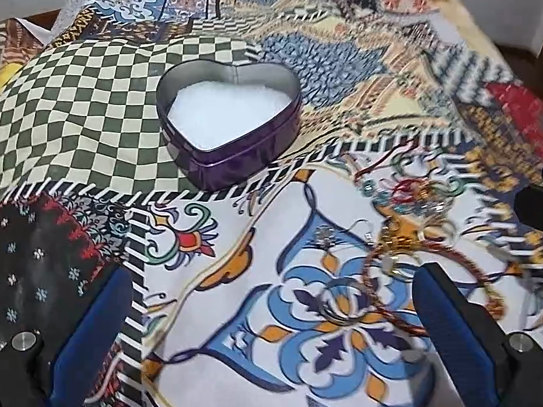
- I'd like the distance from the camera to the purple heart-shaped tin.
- 22.7 cm
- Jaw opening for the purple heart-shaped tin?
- 8.9 cm
